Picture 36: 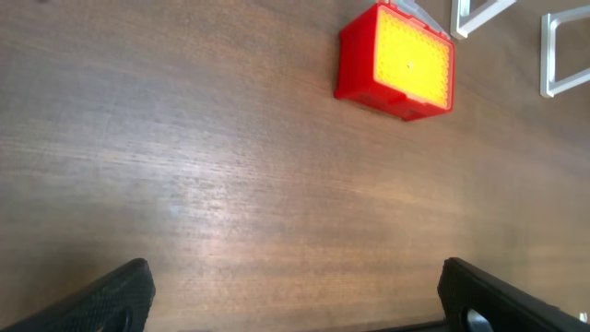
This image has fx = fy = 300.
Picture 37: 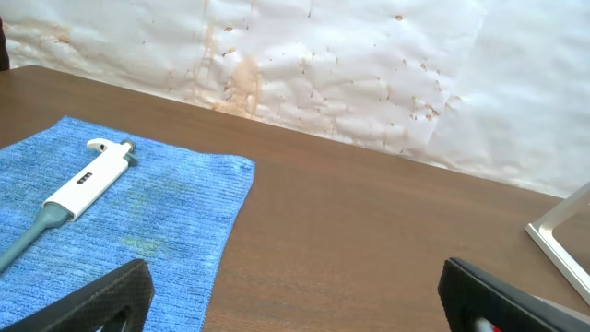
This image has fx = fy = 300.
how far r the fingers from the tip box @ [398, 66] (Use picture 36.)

Around 26.6 centimeters, I'd say.

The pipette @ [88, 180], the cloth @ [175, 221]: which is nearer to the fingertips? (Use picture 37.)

Pretty sure it's the cloth.

